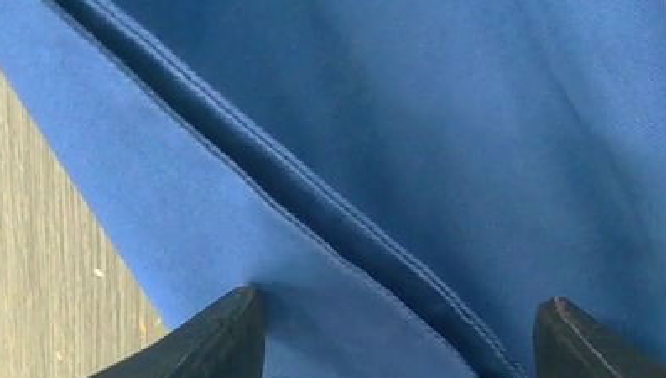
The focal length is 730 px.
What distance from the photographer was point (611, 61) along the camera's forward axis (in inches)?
5.28

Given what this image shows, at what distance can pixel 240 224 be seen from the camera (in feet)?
0.448

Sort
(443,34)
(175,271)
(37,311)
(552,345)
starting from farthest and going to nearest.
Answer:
(37,311)
(443,34)
(175,271)
(552,345)

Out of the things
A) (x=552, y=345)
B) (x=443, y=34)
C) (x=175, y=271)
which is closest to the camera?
(x=552, y=345)

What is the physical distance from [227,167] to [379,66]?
6.1 centimetres

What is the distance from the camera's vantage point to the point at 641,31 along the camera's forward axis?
0.424 ft

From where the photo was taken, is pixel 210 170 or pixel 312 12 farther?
pixel 312 12

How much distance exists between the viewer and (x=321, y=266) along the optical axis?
0.134 metres

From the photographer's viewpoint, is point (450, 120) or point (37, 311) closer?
point (450, 120)

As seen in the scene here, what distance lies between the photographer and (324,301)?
13.9 cm

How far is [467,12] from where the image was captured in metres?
0.165

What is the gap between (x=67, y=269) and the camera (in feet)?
1.046

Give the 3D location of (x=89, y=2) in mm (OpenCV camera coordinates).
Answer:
(-40, -31, 127)

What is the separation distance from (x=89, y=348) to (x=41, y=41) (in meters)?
0.221

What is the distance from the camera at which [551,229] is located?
155mm

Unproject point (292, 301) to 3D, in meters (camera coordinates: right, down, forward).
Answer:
(-0.007, 0.022, 0.142)

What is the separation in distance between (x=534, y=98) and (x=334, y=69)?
5.1 centimetres

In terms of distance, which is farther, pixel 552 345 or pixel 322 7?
pixel 322 7

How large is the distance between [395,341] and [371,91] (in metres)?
0.065

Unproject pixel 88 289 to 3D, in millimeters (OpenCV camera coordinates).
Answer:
(-102, 43, 317)

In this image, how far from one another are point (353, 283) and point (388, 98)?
57 millimetres

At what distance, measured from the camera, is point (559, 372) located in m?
0.111
